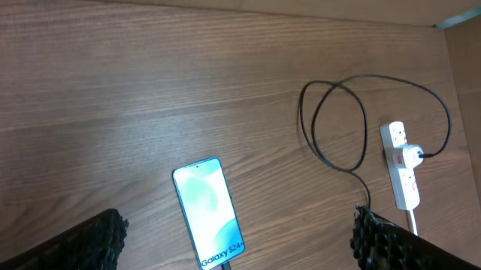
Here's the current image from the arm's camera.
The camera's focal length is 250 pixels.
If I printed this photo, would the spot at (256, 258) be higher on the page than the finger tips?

no

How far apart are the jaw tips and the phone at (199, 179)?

0.281 m

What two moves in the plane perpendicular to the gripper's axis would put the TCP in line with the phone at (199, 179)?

left by 0.062 m / down by 0.149 m

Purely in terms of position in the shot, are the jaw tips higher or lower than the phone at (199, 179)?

lower

